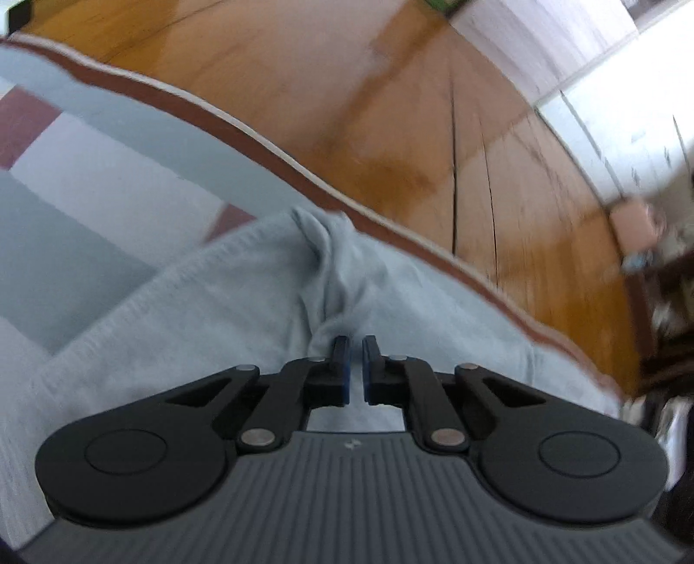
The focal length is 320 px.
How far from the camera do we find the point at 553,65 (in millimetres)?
769

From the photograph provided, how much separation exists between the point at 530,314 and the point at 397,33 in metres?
0.485

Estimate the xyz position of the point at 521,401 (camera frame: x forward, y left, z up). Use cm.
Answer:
(7.2, -4.5, -3.4)

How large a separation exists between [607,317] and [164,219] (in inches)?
30.59

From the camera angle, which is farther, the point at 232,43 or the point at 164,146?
the point at 232,43

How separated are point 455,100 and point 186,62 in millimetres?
384

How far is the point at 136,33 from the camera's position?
0.542 ft

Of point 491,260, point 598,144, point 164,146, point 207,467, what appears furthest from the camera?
point 598,144

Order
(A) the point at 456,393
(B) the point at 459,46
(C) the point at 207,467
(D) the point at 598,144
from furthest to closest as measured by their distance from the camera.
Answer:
1. (D) the point at 598,144
2. (B) the point at 459,46
3. (A) the point at 456,393
4. (C) the point at 207,467

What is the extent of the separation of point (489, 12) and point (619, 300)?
974 millimetres

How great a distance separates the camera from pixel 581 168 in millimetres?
1048

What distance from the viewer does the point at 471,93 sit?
494mm

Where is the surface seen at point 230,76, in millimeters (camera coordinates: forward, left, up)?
(203, 92, 149)

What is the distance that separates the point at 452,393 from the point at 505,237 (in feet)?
0.968

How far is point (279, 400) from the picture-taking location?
0.073 metres

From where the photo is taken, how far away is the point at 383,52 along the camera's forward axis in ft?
1.179

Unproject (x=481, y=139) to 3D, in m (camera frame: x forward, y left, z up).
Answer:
(0.410, -0.188, 0.189)

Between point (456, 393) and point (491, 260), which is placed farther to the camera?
point (491, 260)

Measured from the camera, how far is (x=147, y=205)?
0.139 m

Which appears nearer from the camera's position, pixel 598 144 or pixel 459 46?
pixel 459 46

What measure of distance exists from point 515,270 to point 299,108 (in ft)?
0.880

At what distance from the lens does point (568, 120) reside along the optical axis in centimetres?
91.0

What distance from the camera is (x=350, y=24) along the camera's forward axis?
35.2cm
